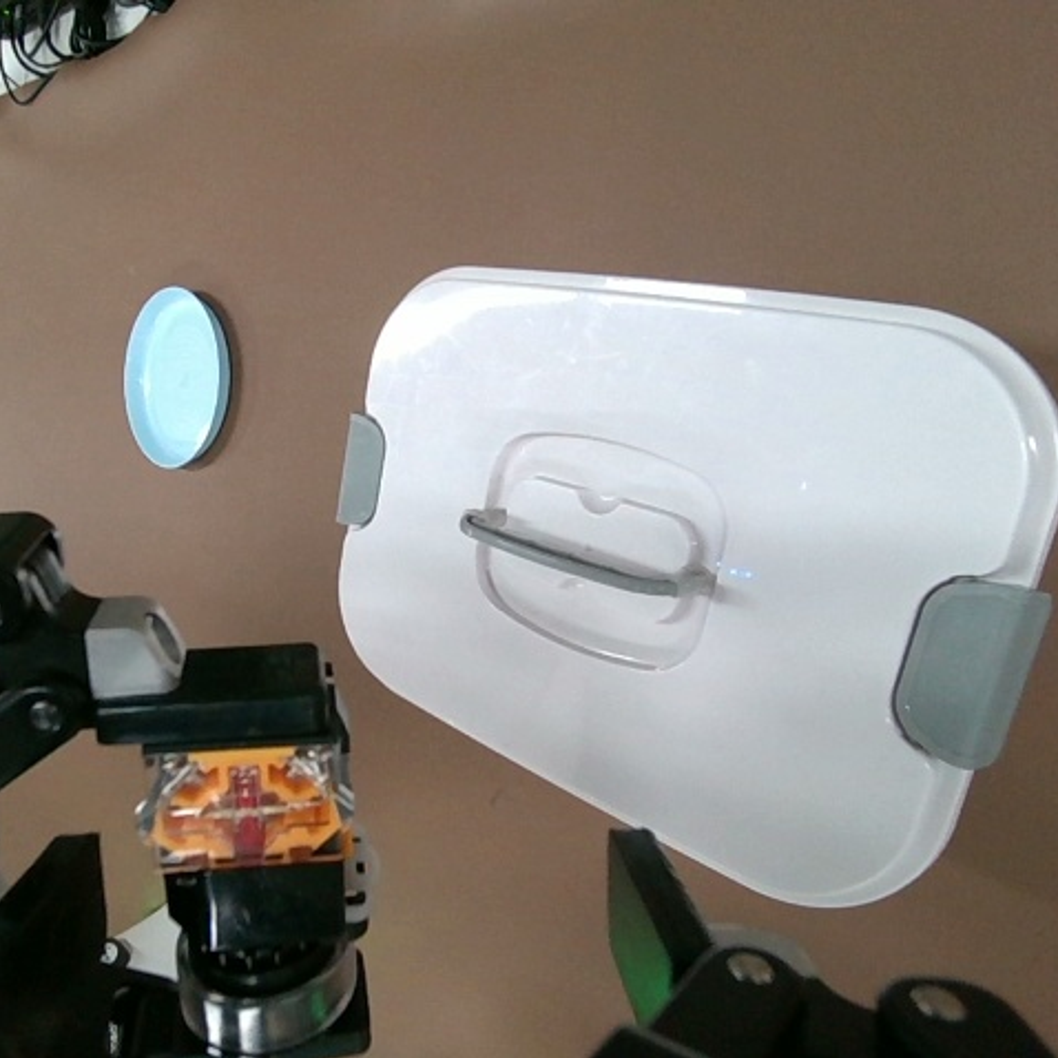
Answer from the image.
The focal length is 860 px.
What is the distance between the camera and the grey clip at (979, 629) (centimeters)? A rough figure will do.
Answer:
About 29 centimeters from the camera.
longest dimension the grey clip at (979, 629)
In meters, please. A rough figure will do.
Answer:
That's around 0.06 meters.
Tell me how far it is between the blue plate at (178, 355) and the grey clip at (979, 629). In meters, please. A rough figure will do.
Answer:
Best guess: 0.78 meters.
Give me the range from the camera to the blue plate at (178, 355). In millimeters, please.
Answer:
The blue plate at (178, 355) sits about 897 millimeters away.
